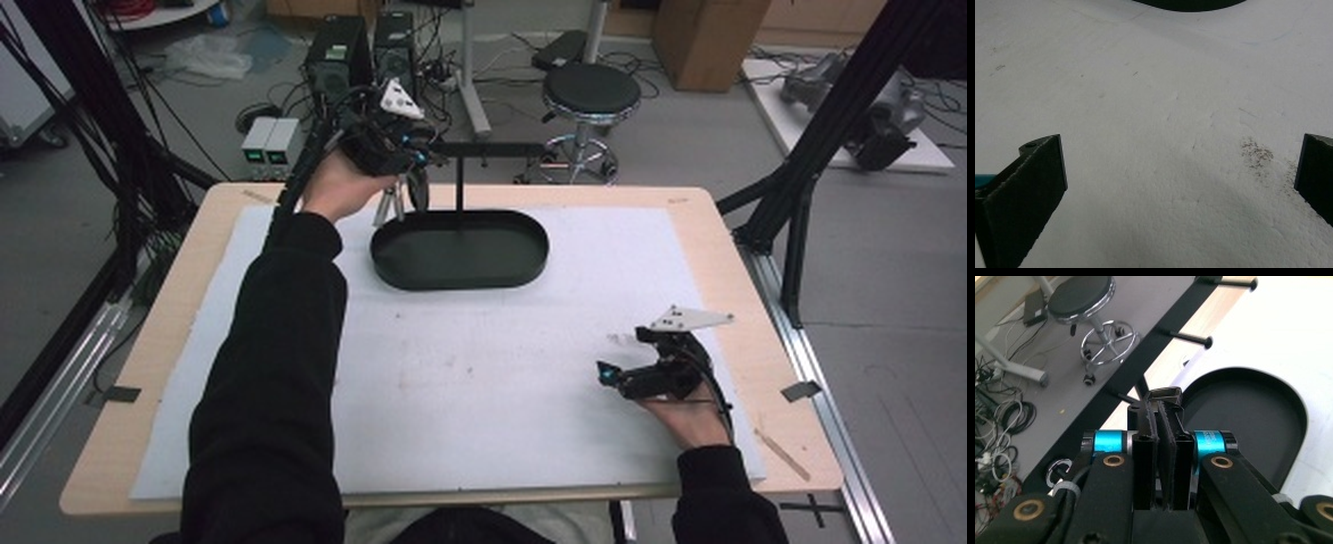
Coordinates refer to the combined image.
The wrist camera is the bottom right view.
Prompt: Which one is more in the foreground, the bar at pixel (1156, 353) or the point at (1060, 294)?
A. the bar at pixel (1156, 353) B. the point at (1060, 294)
Response: A

Prompt: Depth check: which is nearer the camera, the point at (1029, 343) or the point at (1112, 439)?
A. the point at (1029, 343) B. the point at (1112, 439)
Response: B

Prompt: Compute the depth of the point at (1032, 445) in camera coordinates.
A. 264 cm B. 123 cm
Response: B

Prompt: What's the depth to the point at (1297, 433)?
A. 32 cm B. 67 cm C. 7 cm D. 15 cm
Response: A

Prompt: Could you work out the distance between the point at (1236, 390) and the bar at pixel (1156, 353)?
A. 20 cm B. 11 cm
Response: A

